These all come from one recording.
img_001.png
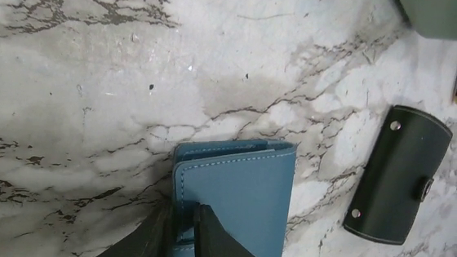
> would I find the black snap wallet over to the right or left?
Right.
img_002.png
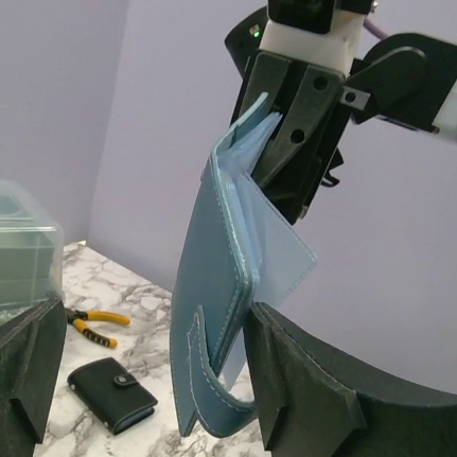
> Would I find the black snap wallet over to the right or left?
Left.
